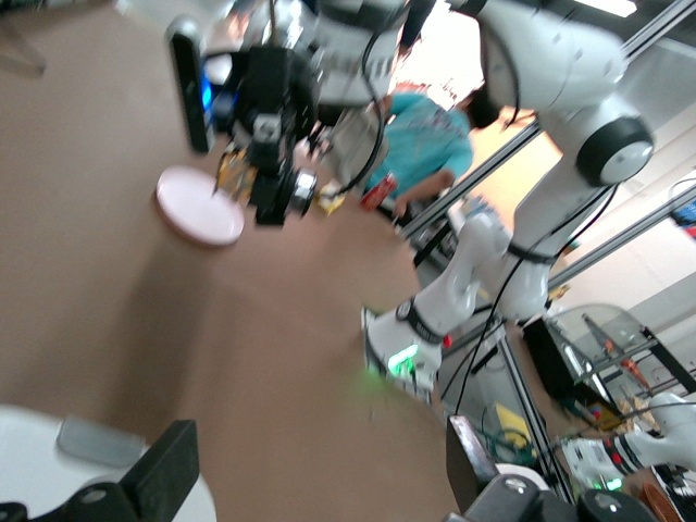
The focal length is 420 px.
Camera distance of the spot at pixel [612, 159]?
568 millimetres
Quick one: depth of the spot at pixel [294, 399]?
747 millimetres
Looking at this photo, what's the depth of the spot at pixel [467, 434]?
132 millimetres
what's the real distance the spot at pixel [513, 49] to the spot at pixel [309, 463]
663 millimetres
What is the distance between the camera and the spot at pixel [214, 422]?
611 millimetres
